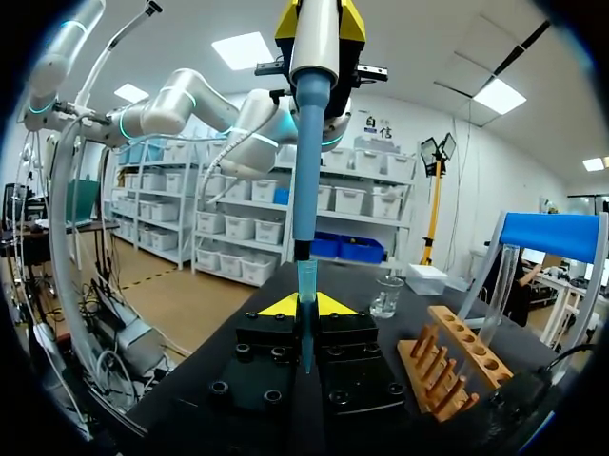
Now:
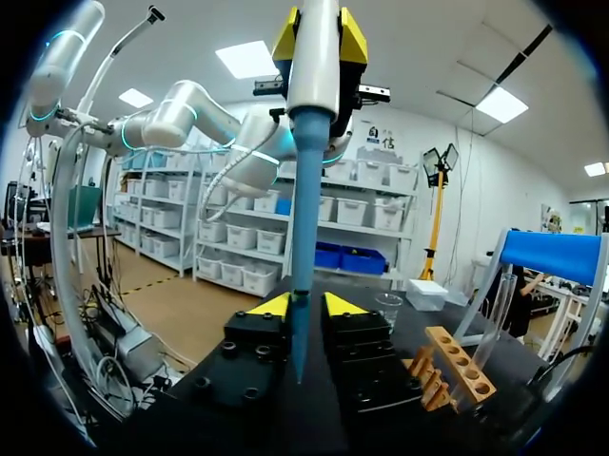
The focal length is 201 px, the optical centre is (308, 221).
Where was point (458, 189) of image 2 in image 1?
[455, 179]
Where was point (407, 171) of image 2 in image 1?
[405, 160]
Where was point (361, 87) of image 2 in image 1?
[359, 67]
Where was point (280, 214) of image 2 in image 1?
[278, 203]
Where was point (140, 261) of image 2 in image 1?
[139, 255]
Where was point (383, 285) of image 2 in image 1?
[381, 274]
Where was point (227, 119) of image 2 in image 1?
[226, 106]
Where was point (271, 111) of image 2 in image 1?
[271, 93]
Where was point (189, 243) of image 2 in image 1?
[188, 236]
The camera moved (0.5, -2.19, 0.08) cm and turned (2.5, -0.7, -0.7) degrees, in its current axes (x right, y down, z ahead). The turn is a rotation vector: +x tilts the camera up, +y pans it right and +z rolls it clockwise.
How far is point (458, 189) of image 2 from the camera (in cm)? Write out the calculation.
In image 1: (455, 179)
Lens distortion: too large to triangulate
Depth by eye: about 210.0 cm
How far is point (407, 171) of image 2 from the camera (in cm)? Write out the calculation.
In image 1: (405, 160)
Lens distortion: too large to triangulate
Depth by eye: about 175.5 cm
